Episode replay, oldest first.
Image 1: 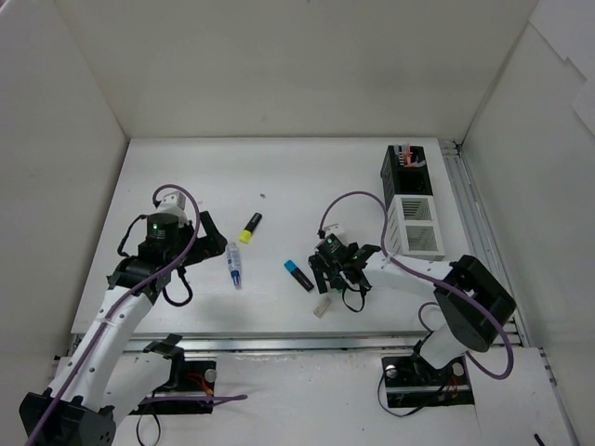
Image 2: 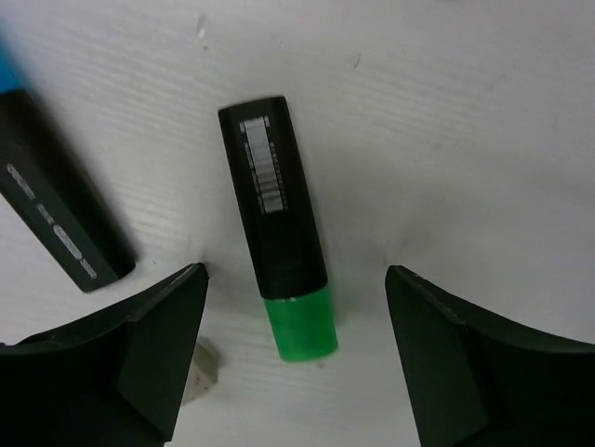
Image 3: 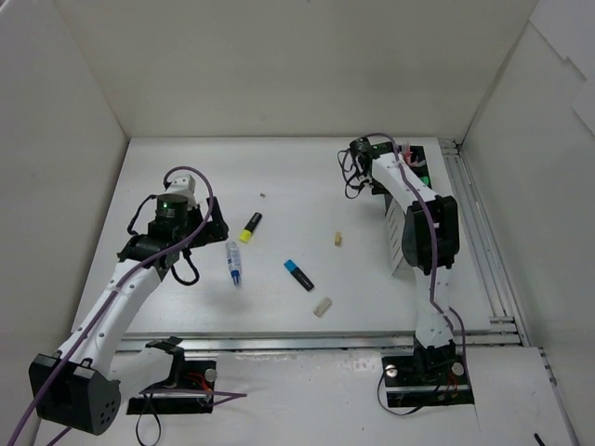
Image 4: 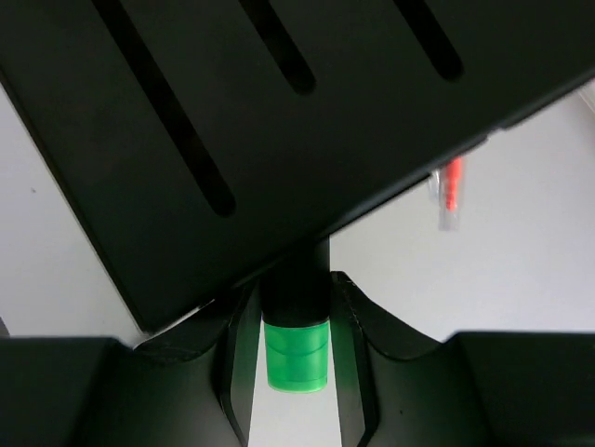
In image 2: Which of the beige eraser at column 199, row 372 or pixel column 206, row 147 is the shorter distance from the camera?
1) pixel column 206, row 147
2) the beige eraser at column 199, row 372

1

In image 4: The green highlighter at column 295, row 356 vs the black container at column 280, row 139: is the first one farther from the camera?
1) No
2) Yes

2

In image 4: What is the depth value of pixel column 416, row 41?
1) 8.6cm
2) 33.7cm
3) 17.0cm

1

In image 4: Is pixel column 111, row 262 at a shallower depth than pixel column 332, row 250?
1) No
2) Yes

2

